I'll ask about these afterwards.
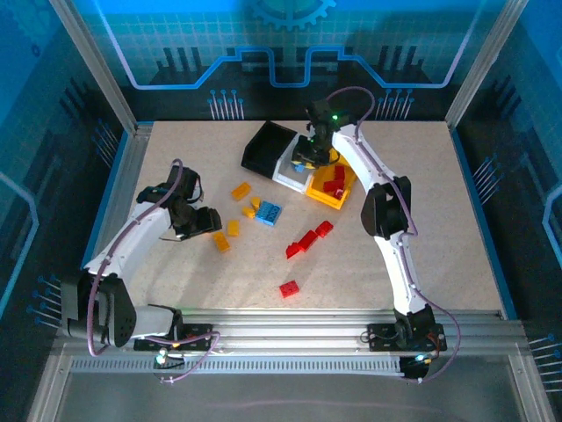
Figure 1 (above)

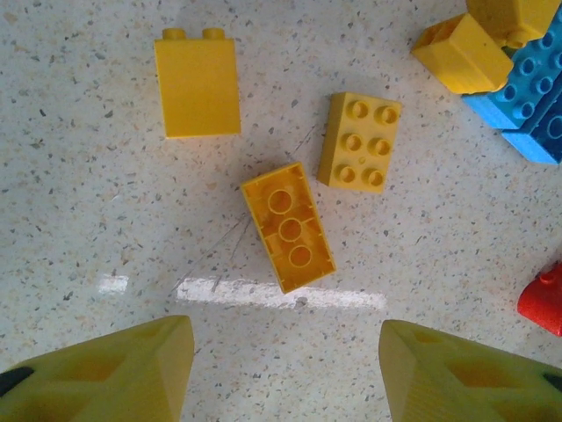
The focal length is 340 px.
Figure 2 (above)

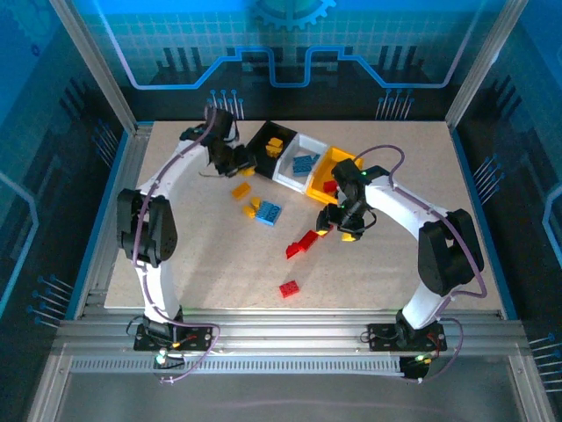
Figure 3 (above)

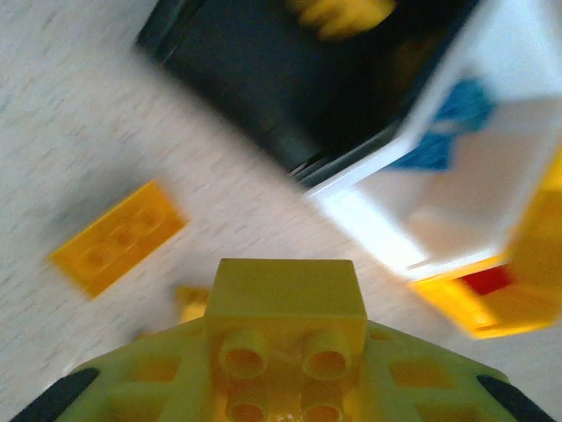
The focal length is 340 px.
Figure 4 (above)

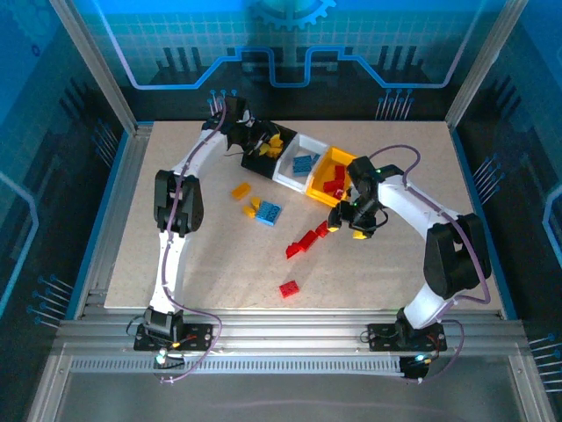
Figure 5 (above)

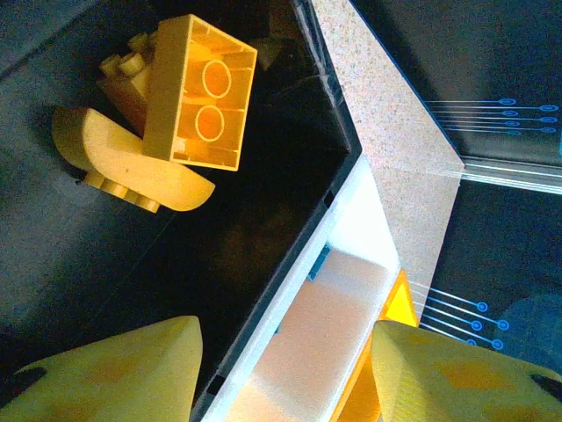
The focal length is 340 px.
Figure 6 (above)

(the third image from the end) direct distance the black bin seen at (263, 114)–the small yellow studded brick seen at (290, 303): 13.0 cm.
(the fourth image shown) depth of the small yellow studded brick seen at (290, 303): 6.8 cm.
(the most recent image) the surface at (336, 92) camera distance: 14.4 cm.
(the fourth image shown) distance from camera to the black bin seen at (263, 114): 17.8 cm.
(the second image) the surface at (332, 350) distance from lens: 22.6 cm.
